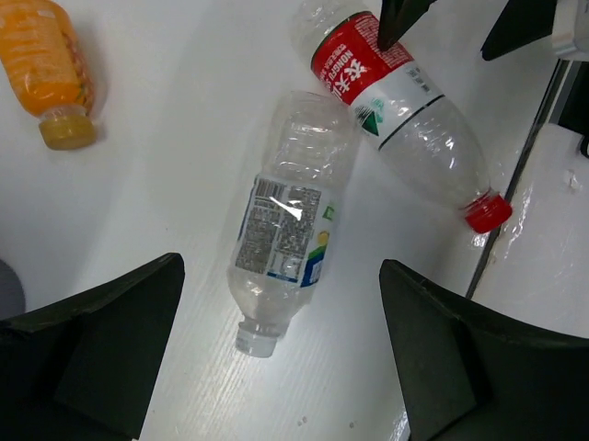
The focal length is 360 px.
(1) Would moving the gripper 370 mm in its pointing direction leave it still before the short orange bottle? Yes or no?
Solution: no
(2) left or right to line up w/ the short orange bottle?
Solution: left
